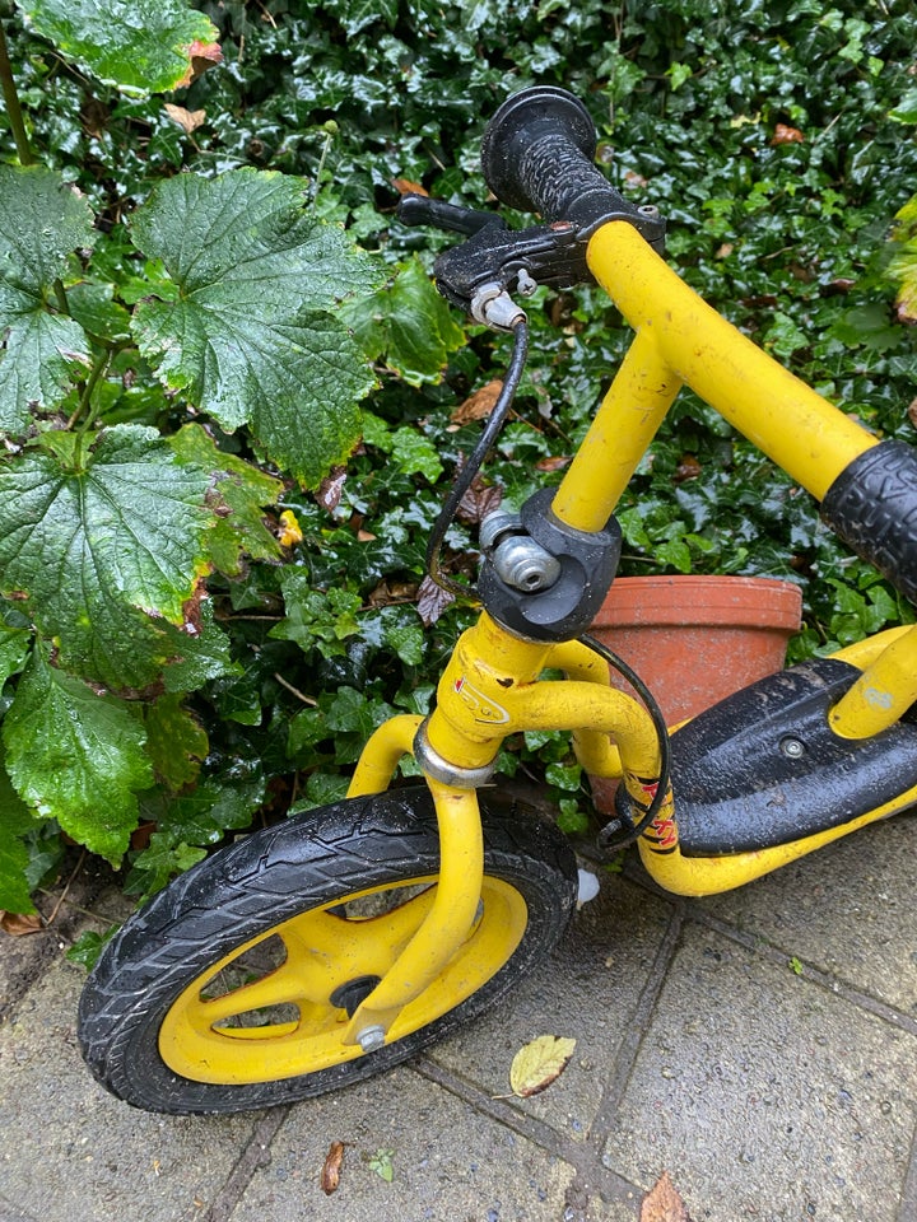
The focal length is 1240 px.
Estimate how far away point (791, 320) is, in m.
1.16
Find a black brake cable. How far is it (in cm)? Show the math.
Location: (475, 463)
Edges: (434, 581), (526, 321)
Apparent size = sqrt((526 - 434)**2 + (581 - 321)**2) = 276 px
True size ~ 11.7 cm
Distance from the camera = focal length * true size / apparent size = 1240 * 11.7 / 276 = 52.6 cm
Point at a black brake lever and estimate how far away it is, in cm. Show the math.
Location: (497, 256)
Edges: (400, 218), (591, 276)
Apparent size = sqrt((591 - 400)**2 + (276 - 218)**2) = 200 px
True size ~ 8.5 cm
Distance from the camera = focal length * true size / apparent size = 1240 * 8.5 / 200 = 52.7 cm
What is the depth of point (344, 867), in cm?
67.3
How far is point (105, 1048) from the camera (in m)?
0.70
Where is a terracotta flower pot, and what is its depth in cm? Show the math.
Location: (696, 640)
Edges: (614, 679), (797, 589)
Apparent size = sqrt((797 - 614)**2 + (679 - 589)**2) = 204 px
True size ~ 14.1 cm
Distance from the camera = focal length * true size / apparent size = 1240 * 14.1 / 204 = 85.7 cm
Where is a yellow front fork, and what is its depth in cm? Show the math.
Location: (466, 755)
Edges: (344, 1038), (569, 644)
Apparent size = sqrt((569 - 344)**2 + (1038 - 644)**2) = 454 px
True size ~ 23.8 cm
Distance from the camera = focal length * true size / apparent size = 1240 * 23.8 / 454 = 65.0 cm
